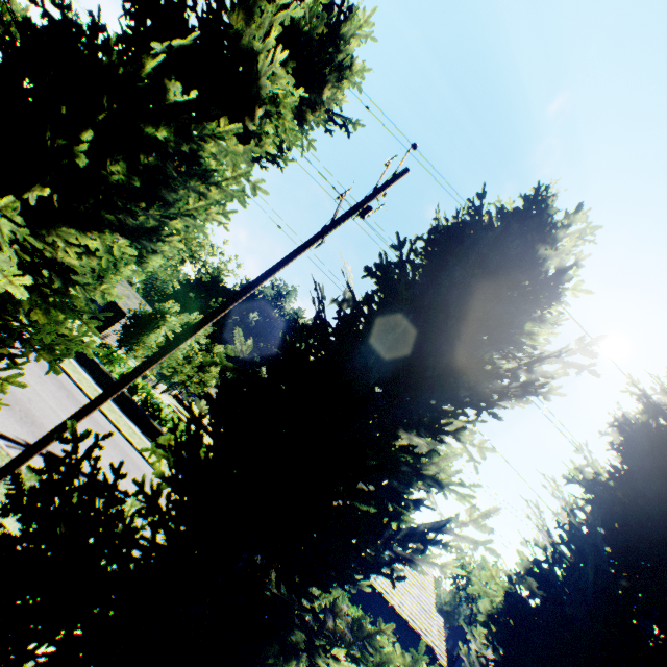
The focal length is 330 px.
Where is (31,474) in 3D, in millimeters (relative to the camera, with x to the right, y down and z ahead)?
(-3241, 1517, 3582)

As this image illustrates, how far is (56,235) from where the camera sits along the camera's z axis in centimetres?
445

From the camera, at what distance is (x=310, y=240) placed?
26.9 feet

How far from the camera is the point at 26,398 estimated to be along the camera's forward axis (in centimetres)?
1046

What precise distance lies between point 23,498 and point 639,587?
8.70 m

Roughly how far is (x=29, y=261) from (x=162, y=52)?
3064mm

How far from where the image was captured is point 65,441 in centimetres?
361

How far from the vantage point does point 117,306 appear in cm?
3412

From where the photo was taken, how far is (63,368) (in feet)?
51.7

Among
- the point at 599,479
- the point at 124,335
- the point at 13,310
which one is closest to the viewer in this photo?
the point at 13,310

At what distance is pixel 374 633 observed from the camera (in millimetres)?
3758

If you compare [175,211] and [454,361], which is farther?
[175,211]

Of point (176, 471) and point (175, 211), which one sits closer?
point (176, 471)

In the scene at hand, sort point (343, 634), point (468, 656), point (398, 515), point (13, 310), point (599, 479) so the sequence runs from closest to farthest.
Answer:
point (343, 634), point (398, 515), point (13, 310), point (599, 479), point (468, 656)

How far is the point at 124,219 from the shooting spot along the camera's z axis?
17.5 ft

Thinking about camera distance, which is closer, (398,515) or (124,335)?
(398,515)

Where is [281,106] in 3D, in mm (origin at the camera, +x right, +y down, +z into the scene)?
(-826, -3629, 5340)

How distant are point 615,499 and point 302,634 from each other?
19.3 feet

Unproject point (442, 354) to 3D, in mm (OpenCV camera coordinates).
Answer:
(1464, 287, 4484)

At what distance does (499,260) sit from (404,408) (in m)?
2.82

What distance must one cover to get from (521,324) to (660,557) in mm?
4443

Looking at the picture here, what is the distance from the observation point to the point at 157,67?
443 centimetres

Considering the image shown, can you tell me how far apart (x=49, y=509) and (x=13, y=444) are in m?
7.10
